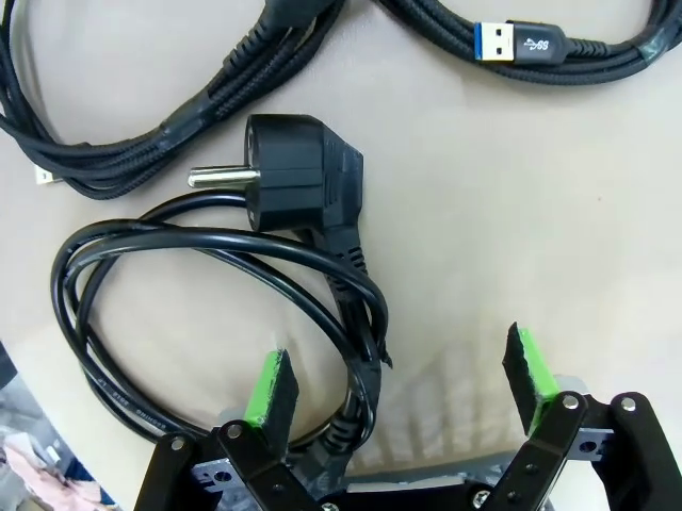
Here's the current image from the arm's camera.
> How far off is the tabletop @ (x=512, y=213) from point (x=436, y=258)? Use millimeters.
35 millimeters.
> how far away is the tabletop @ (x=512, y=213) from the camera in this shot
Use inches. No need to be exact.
5 inches.
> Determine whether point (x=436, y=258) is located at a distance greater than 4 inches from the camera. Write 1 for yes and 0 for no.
1
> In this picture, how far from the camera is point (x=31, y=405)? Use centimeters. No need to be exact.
150 centimeters.
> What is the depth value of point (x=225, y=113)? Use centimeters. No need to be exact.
12 centimeters.
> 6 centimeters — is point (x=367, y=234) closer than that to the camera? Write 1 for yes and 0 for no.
0
